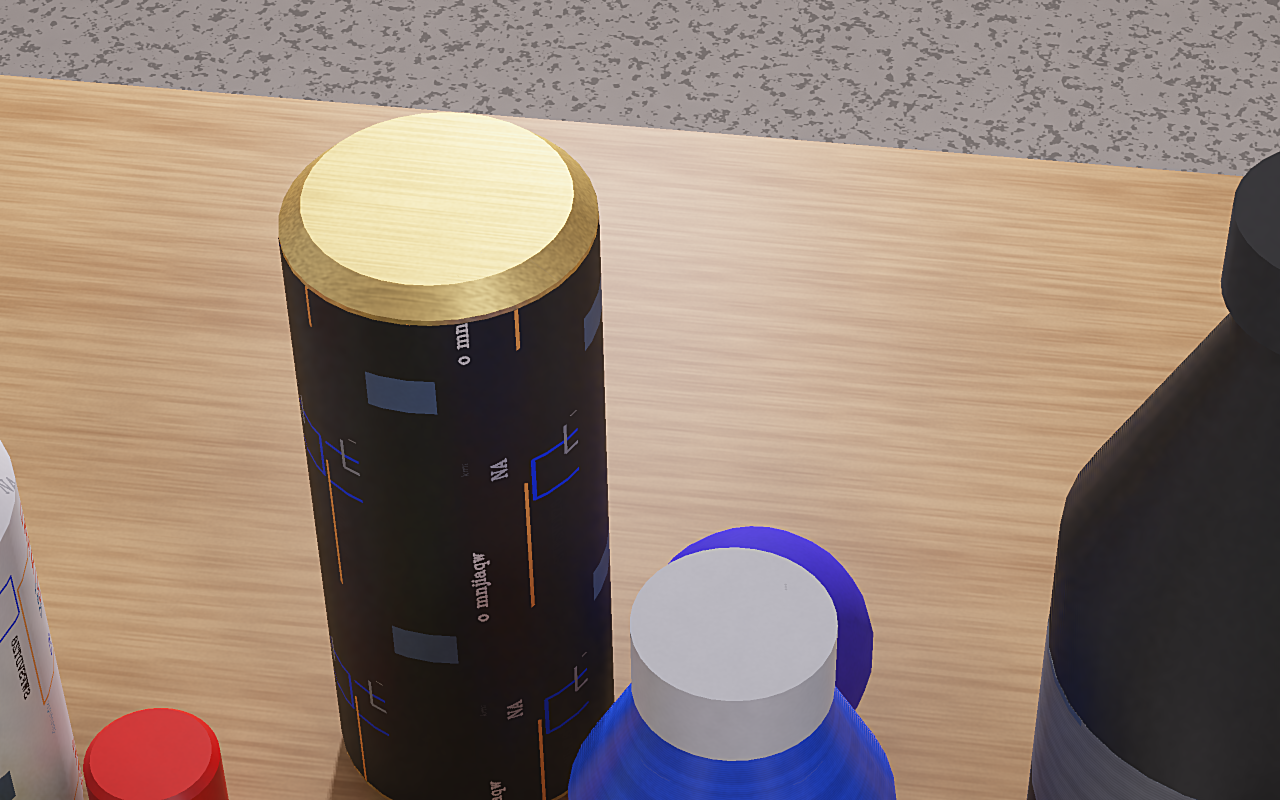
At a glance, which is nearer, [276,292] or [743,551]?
[743,551]

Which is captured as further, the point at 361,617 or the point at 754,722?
the point at 361,617

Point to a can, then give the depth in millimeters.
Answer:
(455, 450), 485 millimeters

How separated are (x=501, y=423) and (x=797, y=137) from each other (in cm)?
142.4

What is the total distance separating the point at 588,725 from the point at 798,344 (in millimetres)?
135

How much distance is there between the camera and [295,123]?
71.5 cm

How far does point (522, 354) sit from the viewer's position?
0.475m

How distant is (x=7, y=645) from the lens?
1.649 ft

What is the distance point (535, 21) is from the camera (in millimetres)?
1988

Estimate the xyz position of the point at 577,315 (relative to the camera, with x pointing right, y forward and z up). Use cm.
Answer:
(-1.0, 48.1, 1.4)

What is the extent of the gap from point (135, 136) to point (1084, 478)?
14.08 inches

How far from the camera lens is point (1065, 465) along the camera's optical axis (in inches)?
24.58

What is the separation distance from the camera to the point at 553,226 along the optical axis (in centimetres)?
47.5

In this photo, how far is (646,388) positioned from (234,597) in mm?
105

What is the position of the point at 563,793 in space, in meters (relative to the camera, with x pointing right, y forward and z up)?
(-0.014, 0.555, -0.075)

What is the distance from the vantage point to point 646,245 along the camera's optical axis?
0.679m

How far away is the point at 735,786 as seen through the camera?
42.4cm

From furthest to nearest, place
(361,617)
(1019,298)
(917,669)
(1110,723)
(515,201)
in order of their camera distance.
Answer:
(1019,298) → (917,669) → (361,617) → (515,201) → (1110,723)
